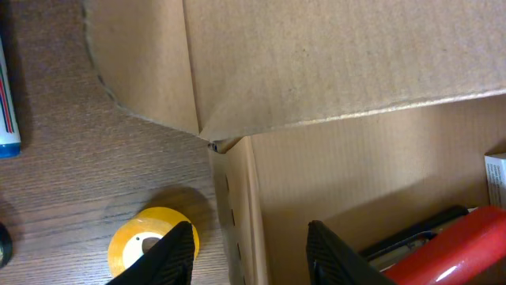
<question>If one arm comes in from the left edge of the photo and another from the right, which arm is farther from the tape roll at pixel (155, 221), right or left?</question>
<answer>right</answer>
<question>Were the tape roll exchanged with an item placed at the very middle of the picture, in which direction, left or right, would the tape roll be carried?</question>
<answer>right</answer>
